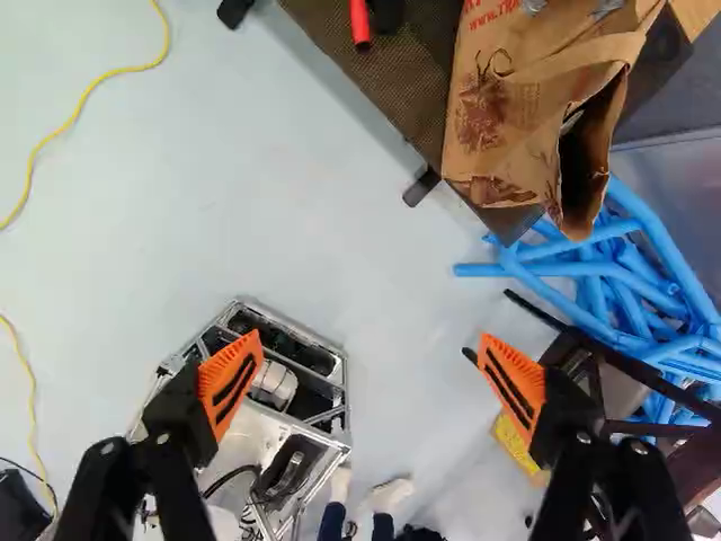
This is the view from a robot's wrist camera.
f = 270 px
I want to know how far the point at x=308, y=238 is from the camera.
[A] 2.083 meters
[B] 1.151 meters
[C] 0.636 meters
[B]

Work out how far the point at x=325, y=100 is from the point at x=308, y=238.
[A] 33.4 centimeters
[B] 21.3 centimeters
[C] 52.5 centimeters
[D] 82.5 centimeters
[C]

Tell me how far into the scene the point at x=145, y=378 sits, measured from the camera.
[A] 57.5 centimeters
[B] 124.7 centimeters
[B]

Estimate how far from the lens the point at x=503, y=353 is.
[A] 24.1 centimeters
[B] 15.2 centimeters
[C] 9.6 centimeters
[B]

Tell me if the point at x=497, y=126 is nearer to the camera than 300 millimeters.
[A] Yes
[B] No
[B]

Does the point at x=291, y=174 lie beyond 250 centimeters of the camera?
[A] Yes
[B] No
[B]

